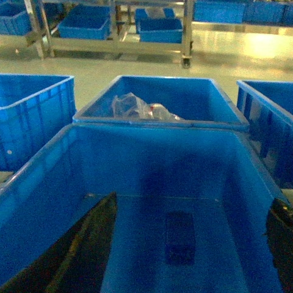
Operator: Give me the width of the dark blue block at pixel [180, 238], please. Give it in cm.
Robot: Probably around 4.2 cm.
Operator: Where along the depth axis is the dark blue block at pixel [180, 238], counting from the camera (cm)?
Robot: Somewhere near 36.7 cm.
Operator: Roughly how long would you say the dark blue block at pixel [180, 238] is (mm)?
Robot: Roughly 82 mm at its longest.
